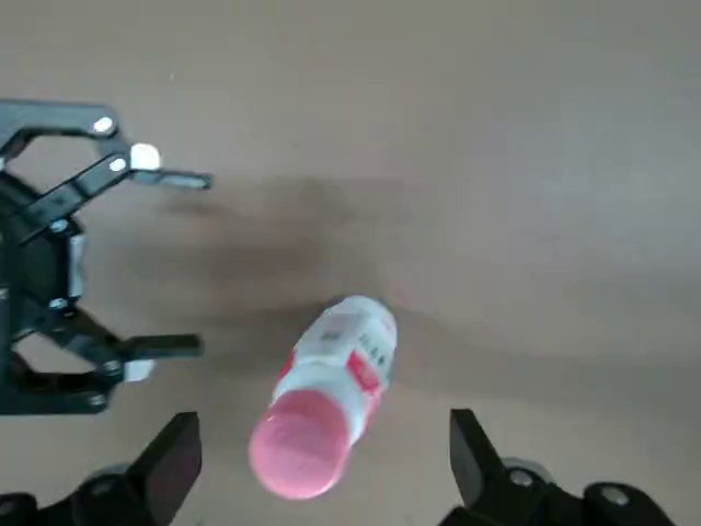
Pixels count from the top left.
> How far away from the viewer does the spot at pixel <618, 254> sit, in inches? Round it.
The camera is 13 inches from the spot at pixel <618, 254>.
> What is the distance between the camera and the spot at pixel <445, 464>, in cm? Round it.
Around 37 centimeters.
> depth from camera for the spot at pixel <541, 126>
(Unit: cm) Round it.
The depth is 33 centimeters.
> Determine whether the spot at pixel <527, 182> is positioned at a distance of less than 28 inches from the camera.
Yep.
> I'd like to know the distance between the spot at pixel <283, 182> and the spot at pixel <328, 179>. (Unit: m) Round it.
Around 0.04 meters.
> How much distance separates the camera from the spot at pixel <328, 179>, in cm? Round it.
It's 36 centimeters away.
